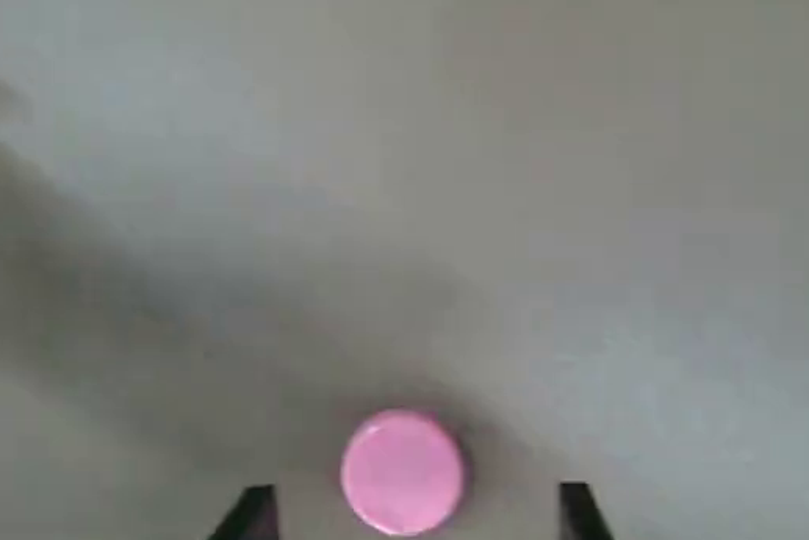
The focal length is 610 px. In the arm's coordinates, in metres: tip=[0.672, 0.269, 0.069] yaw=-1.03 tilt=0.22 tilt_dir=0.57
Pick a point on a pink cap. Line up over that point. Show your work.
Pink cap: pixel (404, 471)
Going straight down, the gripper lands at: (432, 461)
Error right in the image: about -0.010 m
Error up in the image: about -0.003 m
Image right, in the arm's axes = (cos(yaw), sin(yaw)) = (cos(-1.03), sin(-1.03)) = (0.515, -0.857)
Image up, in the arm's axes = (-sin(yaw), cos(yaw)) = (0.857, 0.515)
Move = error right * image right + error up * image up = -0.010 * (0.515, -0.857) + (-0.003) * (0.857, 0.515) = (-0.008, 0.007) m
Target = tip + move = (0.672, 0.269) + (-0.008, 0.007) = (0.664, 0.276) m
Length of the move = sqrt((-0.008)^2 + 0.007^2) = 0.011 m
Already lined up (within 0.02 m)? 0.011 < 0.02, so yes
